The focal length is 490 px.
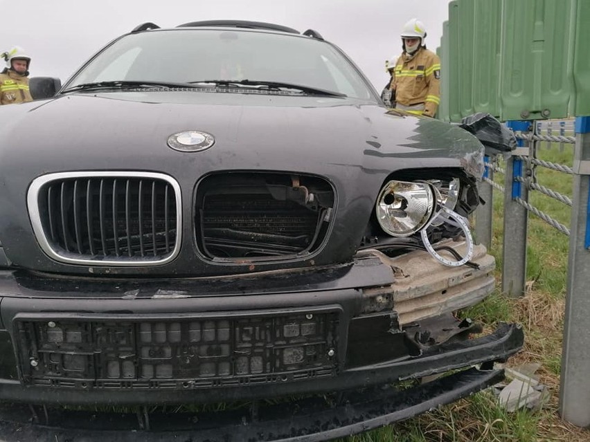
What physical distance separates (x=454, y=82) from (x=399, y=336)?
4480mm

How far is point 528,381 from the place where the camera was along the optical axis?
90.7 inches

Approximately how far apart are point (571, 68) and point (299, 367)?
1.51m

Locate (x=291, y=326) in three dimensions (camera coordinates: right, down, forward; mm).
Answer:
(-9, 319, 1483)

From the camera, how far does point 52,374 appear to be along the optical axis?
1461 millimetres

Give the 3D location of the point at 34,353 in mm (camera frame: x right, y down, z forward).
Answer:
(-768, 391, 1446)

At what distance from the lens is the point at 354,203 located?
1.65m

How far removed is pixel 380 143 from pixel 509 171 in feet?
6.74

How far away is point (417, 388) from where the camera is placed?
1777 mm

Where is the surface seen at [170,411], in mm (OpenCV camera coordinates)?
(-512, 780, 2006)

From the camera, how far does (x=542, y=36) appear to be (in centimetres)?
247

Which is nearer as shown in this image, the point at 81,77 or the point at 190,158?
the point at 190,158

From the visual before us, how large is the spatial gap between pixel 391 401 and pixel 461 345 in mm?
327

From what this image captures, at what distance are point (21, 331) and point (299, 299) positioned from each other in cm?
81

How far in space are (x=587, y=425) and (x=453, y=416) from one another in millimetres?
578

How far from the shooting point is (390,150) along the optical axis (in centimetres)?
179

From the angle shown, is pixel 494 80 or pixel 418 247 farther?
pixel 494 80

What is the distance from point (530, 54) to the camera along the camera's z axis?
100 inches

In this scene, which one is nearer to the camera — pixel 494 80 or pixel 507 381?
pixel 507 381

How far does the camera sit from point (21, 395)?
4.94ft

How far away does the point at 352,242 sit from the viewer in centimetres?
166

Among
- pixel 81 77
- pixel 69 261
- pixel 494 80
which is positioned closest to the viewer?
pixel 69 261

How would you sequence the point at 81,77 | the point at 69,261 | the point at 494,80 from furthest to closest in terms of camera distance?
the point at 494,80, the point at 81,77, the point at 69,261
